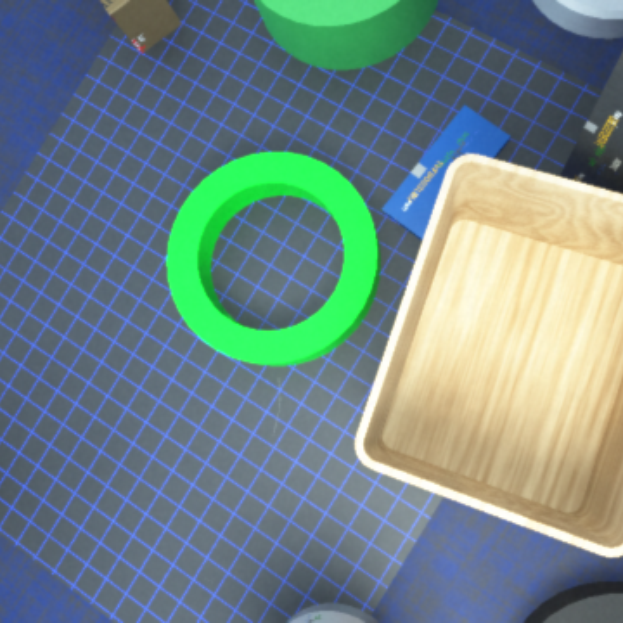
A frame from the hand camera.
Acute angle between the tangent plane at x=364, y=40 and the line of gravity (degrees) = 0
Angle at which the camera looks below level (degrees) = 78
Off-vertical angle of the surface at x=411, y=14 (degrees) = 0
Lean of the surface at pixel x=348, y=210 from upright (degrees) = 90
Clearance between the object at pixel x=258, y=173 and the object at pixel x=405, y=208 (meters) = 0.007
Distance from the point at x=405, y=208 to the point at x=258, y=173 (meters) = 0.077
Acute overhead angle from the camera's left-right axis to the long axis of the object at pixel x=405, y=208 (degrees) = 51
